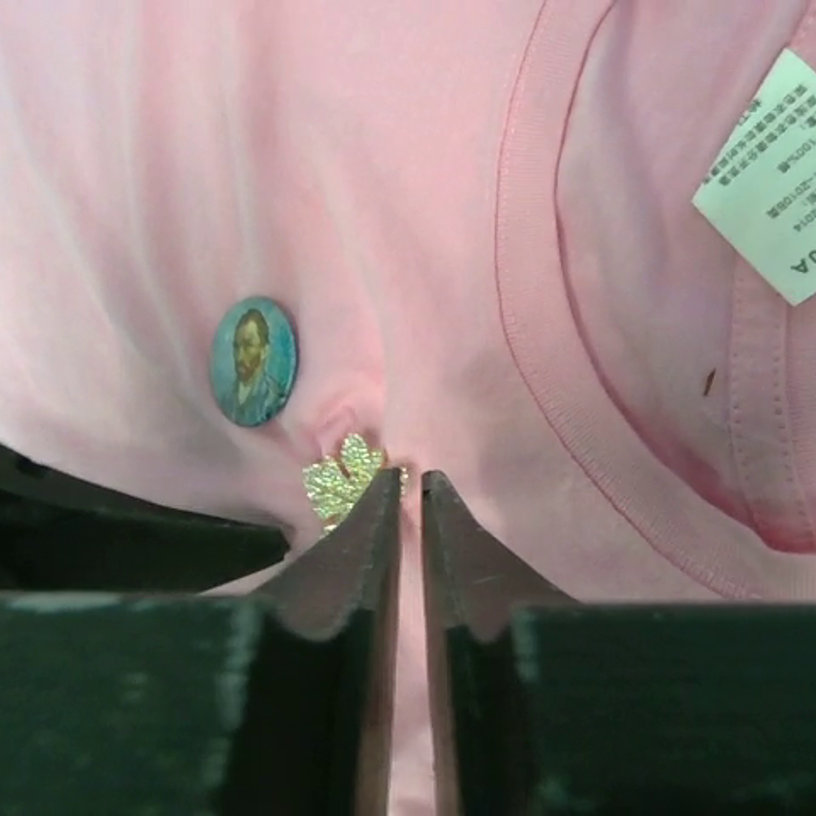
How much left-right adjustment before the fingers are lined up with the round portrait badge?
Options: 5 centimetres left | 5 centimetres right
5 centimetres left
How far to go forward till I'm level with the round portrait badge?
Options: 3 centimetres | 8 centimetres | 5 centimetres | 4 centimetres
8 centimetres
